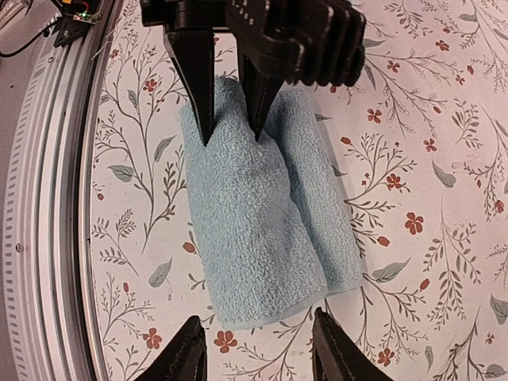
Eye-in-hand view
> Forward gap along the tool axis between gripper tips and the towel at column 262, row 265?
To be level with the towel at column 262, row 265, the gripper must still advance 1.7 inches.
